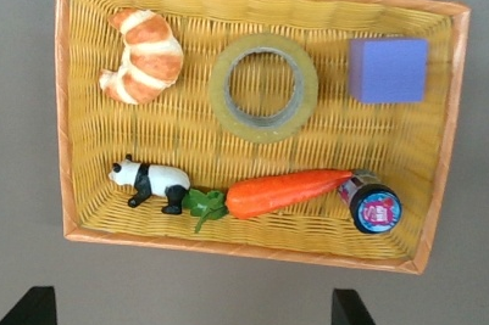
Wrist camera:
Q1. Would the tape have to move leftward in the image to sit directly above or below the croissant?
A1. Yes.

Q2. From the viewpoint of someone facing the lens, which side is the tape on when compared to the croissant, right or left?
A2. Left.

